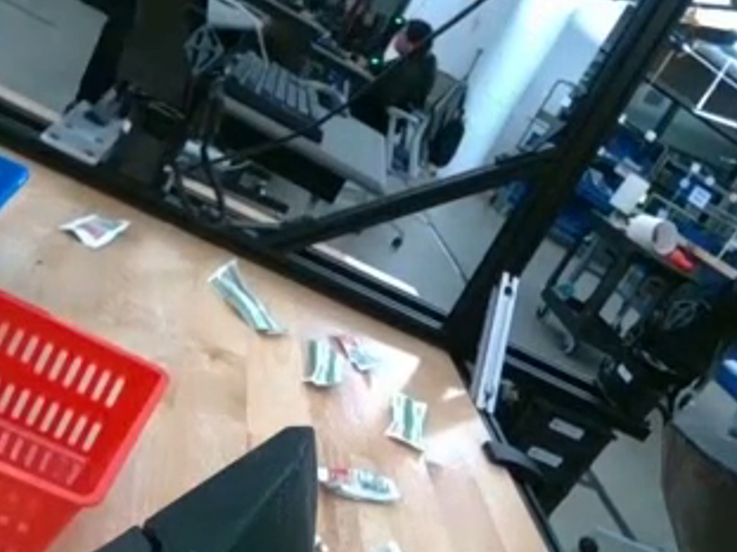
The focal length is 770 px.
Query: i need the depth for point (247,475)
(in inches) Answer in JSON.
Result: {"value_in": 3.5}
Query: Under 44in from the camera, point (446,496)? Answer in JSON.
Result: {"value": true}
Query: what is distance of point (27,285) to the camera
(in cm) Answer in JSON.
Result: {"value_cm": 49.5}
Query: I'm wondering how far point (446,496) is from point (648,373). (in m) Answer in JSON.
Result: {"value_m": 0.463}
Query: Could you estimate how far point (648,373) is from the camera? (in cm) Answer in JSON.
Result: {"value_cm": 89.2}
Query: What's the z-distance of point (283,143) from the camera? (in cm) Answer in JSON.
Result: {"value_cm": 108.4}
